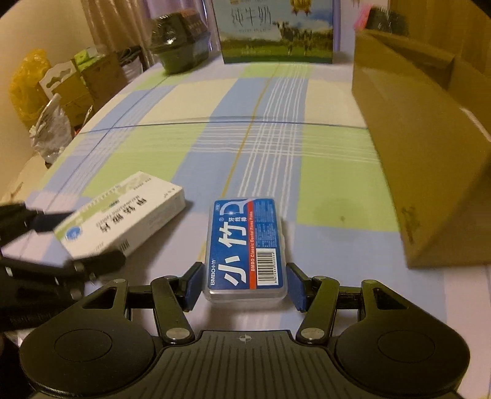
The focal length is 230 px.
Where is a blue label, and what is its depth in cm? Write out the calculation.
Pixel: (244, 255)
Endpoints: (210, 244), (279, 243)
Size in pixels = sqrt((279 - 210)^2 + (244 - 243)^2) = 69 px
Real size ≈ 4.3 cm
Depth = focal length * real size / size in pixels = 230 * 4.3 / 69 = 14.3 cm
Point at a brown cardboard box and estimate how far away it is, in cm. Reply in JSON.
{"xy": [416, 93], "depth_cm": 12.6}
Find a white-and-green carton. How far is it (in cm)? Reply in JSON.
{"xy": [125, 215], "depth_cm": 17.8}
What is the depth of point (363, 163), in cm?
24.2
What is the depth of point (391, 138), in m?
0.196
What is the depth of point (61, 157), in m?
0.363
